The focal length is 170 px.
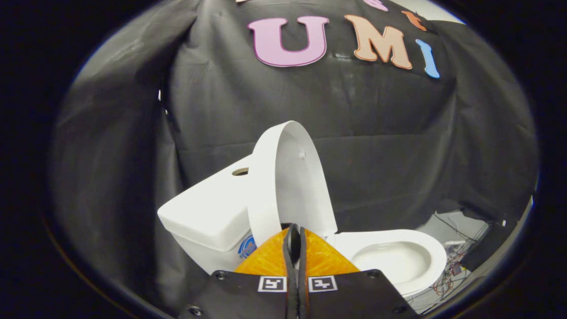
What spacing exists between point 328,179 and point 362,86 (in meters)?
0.459

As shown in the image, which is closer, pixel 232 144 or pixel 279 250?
pixel 279 250

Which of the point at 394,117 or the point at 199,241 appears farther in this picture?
the point at 394,117

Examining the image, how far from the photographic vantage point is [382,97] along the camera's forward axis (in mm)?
557

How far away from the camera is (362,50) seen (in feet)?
1.517

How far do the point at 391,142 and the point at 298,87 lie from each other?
0.478 metres

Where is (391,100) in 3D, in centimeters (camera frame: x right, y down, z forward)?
(45.3, -30.2, 56.0)

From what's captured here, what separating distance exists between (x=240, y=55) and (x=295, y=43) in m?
0.212

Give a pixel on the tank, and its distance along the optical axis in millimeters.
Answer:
(210,211), 168 millimeters

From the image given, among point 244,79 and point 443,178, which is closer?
point 244,79

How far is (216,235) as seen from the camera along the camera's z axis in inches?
5.32

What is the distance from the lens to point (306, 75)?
534 mm

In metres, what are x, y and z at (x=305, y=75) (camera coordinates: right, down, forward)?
(0.072, -0.356, 0.534)

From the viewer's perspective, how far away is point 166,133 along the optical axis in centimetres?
47.3

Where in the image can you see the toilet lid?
[291,180]

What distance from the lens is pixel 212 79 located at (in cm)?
51.0

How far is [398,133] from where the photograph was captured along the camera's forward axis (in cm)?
61.3

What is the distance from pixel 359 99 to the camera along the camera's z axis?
0.565 m

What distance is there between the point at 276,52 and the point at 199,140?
464mm
